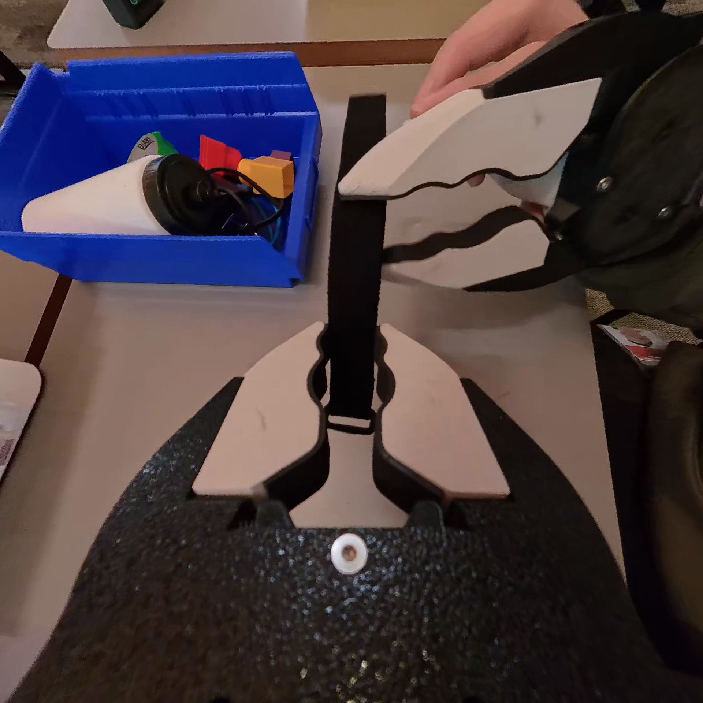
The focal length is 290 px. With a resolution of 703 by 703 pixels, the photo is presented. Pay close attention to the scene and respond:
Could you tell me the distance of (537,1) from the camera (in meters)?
0.126

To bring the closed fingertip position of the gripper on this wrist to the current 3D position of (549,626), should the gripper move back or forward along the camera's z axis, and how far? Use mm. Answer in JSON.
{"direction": "back", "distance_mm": 101}

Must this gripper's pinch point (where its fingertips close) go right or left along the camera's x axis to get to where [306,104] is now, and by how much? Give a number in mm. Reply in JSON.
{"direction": "left", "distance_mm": 49}

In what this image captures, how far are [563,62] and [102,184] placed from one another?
0.314 meters

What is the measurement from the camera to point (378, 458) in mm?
72

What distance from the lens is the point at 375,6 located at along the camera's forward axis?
1.416ft

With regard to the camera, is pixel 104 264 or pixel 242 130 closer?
pixel 104 264

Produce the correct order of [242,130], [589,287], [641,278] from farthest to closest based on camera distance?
[242,130], [589,287], [641,278]

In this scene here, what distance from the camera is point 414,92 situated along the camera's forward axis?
399mm

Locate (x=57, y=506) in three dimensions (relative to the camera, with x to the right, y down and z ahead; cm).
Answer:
(-28.2, 14.9, 28.3)

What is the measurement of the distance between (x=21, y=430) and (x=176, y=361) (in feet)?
0.545

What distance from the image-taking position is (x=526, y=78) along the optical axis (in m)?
0.096

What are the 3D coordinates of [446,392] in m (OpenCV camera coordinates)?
(0.028, 0.012, 0.088)

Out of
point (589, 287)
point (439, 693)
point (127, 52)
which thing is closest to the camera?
point (439, 693)

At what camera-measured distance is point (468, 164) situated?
0.360 feet

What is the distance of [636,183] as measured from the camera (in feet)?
0.400

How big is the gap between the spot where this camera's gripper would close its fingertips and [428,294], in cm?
19.9

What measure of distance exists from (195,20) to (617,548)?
836 millimetres

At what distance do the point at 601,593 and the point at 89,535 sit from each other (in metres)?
0.386

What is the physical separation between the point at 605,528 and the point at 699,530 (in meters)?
0.066

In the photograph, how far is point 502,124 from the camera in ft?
0.338

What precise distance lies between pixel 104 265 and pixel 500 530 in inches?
15.35

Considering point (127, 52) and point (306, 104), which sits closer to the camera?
point (306, 104)

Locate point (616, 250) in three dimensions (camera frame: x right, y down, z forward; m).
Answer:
(0.128, -0.049, 0.143)

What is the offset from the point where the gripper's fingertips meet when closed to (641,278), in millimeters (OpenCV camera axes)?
(202, -40, 62)

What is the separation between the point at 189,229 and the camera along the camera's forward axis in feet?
0.802
